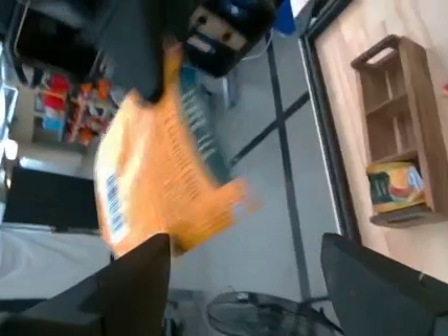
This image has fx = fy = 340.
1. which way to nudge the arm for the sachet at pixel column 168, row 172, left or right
Should be left.
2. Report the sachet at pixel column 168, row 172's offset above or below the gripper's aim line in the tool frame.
It's 0.024 metres up in the gripper's frame.
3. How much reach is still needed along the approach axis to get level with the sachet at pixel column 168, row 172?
0.008 metres more.
